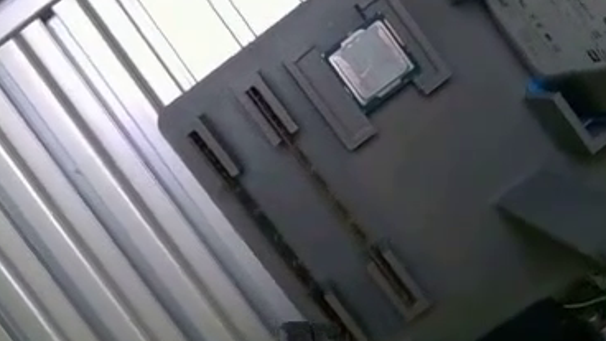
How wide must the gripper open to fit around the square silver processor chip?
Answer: 3.4 cm
